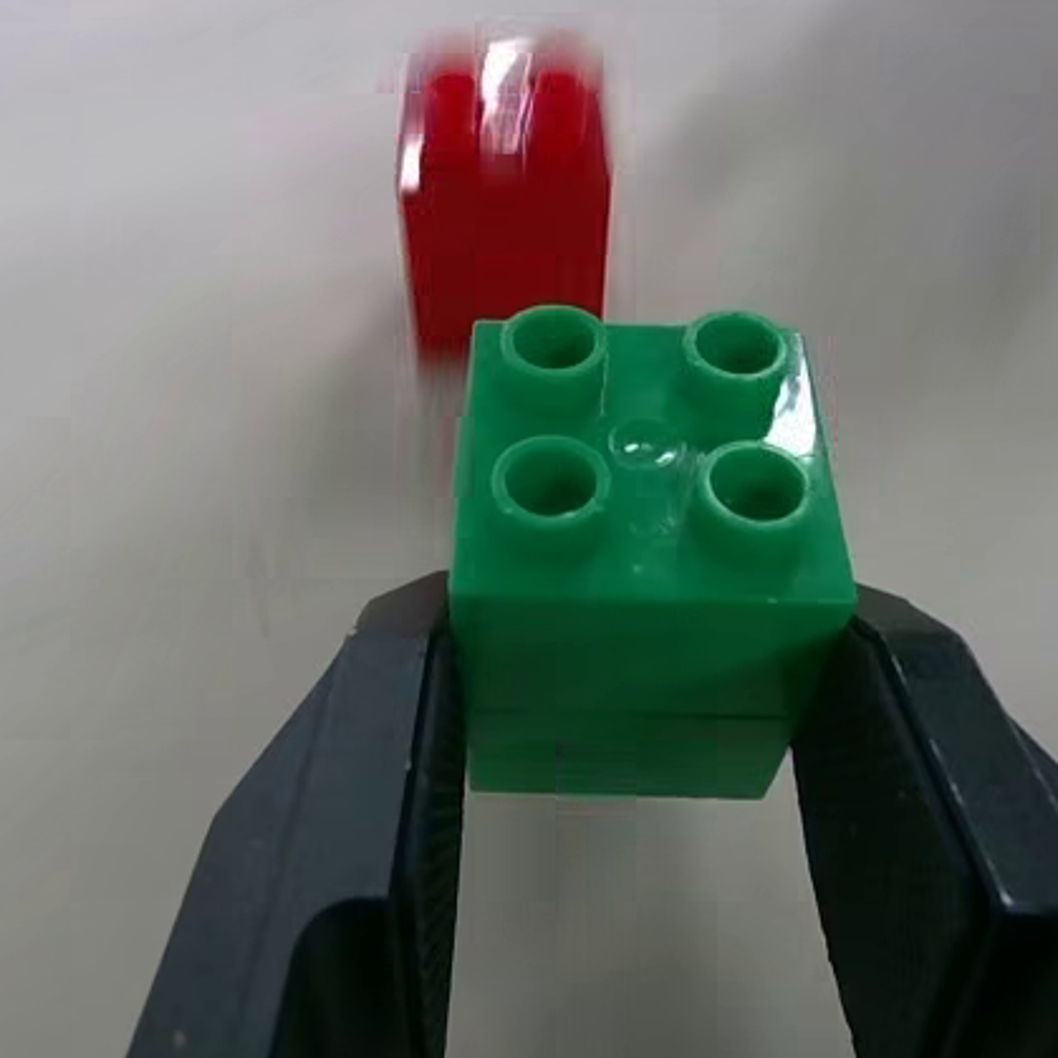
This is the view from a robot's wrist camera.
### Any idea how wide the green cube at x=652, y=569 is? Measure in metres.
0.032 m or so.

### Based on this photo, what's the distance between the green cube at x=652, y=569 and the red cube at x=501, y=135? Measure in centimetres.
Approximately 9.9 cm.

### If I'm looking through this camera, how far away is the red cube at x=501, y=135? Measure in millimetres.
Around 154 mm.

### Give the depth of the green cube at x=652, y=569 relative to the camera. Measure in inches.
I'd estimate 3.2 in.

